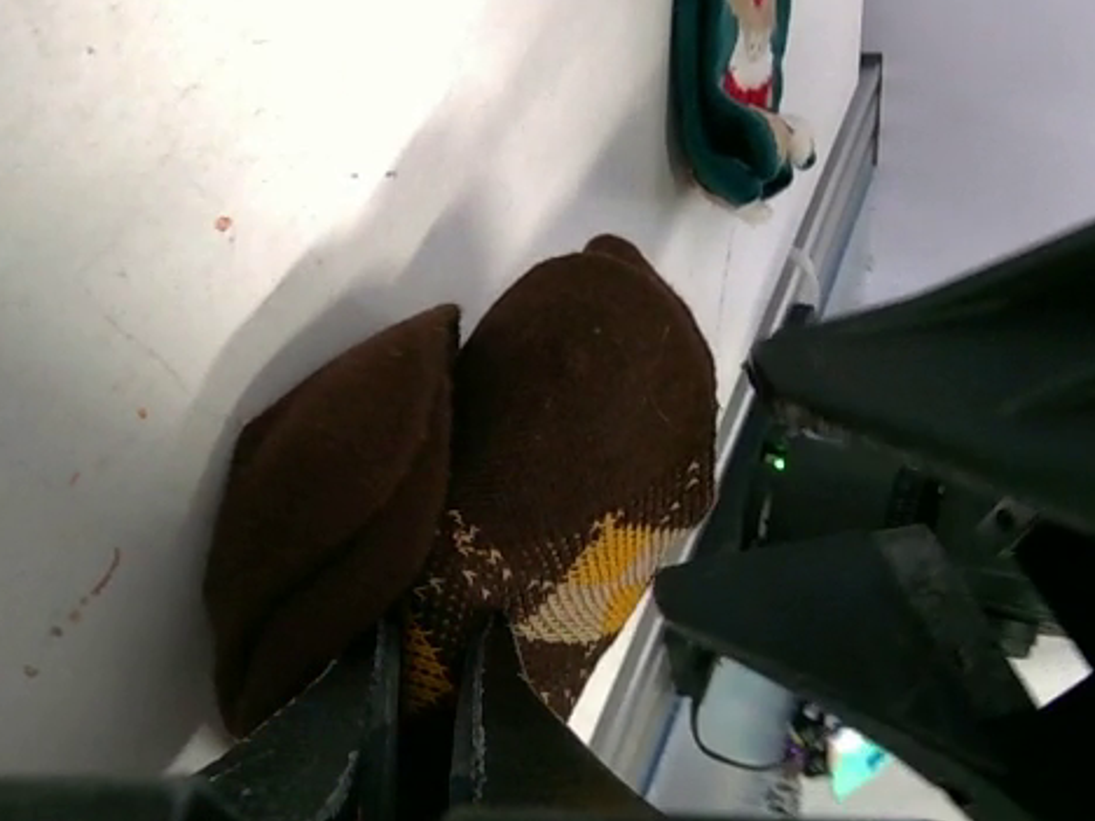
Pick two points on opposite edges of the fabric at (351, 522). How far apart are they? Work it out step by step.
True span ≈ 3.0 cm
Edges: (226, 490), (430, 543)
Span in pixels = sqrt((430 - 226)^2 + (543 - 490)^2) = 211 px
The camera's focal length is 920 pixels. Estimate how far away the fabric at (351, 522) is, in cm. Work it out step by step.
Depth = focal length * true span / span in pixels = 920 * 3.0 / 211 = 13.1 cm
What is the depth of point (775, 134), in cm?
25.7
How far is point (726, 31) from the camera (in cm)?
24.8
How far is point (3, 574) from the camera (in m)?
0.104
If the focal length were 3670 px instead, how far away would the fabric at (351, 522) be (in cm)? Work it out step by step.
Depth = focal length * true span / span in pixels = 3670 * 3.0 / 211 = 52.2 cm
